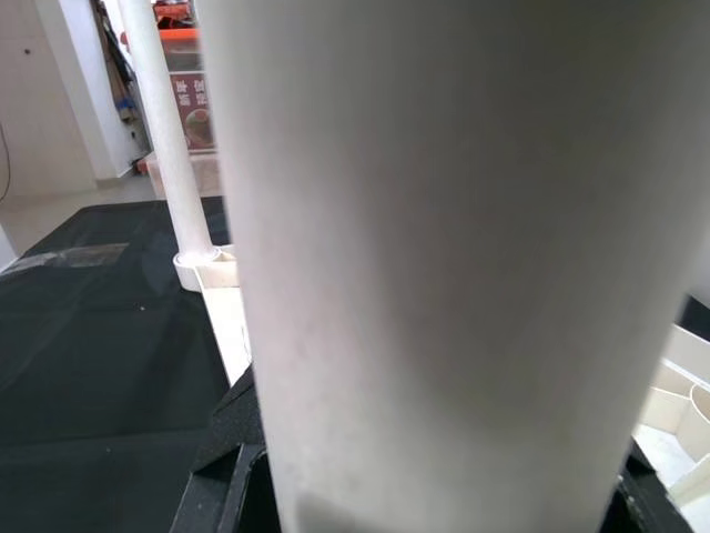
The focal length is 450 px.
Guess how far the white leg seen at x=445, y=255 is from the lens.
0.045 m.

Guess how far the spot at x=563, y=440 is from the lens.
0.054 m.

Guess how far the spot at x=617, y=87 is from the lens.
0.038 m.

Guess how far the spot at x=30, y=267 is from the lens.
0.598 m.

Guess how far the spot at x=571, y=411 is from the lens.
0.052 m.

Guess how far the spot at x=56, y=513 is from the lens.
0.297 m.

